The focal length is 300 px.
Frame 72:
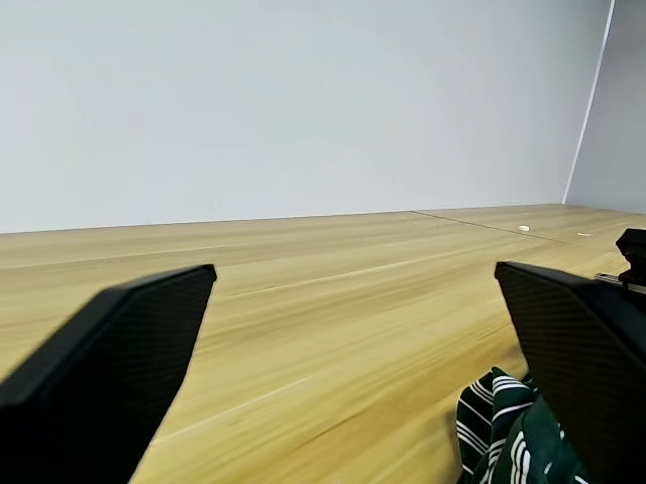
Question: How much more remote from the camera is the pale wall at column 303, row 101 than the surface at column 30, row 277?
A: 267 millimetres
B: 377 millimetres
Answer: B

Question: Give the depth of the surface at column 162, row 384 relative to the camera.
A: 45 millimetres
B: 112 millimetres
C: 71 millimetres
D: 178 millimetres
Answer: C

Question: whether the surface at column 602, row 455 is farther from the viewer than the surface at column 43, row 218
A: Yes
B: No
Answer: B

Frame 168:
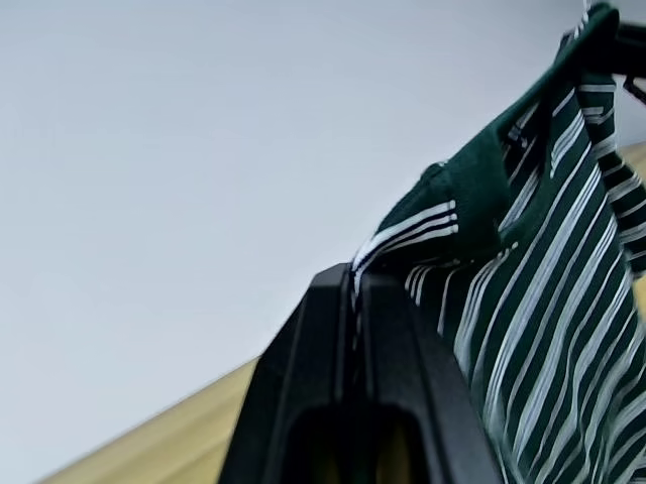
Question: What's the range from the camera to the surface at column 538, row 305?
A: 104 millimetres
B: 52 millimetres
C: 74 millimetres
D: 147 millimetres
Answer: D

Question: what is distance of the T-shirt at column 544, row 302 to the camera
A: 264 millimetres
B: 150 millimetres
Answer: B

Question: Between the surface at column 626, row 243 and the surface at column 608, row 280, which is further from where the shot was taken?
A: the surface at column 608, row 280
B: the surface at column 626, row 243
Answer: B

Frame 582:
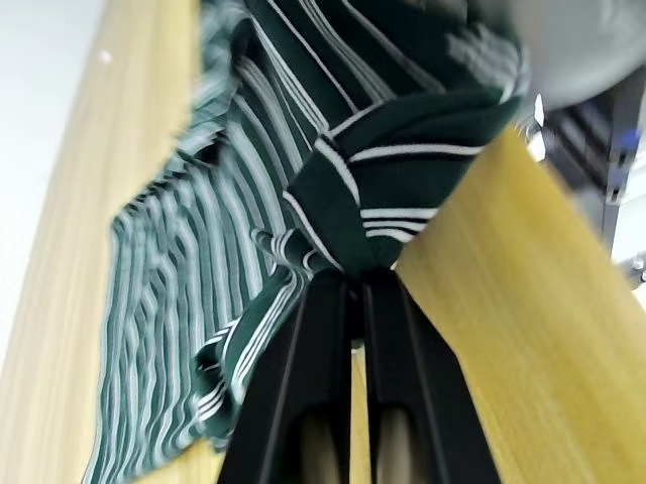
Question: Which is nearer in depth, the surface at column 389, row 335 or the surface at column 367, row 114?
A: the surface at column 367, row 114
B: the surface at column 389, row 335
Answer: B

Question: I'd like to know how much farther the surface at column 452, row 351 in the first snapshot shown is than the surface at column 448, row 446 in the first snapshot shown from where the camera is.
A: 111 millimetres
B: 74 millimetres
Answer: A

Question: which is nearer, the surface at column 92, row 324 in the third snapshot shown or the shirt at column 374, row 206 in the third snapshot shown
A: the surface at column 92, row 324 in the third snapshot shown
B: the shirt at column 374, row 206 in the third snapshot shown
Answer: B

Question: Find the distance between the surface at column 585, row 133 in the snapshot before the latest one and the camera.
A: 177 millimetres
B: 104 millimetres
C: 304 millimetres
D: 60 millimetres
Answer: A

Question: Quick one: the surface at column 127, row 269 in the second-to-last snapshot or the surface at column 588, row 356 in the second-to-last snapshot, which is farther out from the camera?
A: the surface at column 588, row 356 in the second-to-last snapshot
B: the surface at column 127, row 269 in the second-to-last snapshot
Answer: B

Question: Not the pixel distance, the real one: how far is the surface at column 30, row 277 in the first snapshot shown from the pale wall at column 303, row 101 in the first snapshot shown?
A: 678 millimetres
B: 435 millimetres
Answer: A

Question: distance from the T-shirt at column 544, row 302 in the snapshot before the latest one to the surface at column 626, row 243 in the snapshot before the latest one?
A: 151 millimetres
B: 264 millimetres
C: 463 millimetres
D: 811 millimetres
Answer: A

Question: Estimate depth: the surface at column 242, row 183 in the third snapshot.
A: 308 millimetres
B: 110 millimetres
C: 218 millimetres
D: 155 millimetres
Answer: C

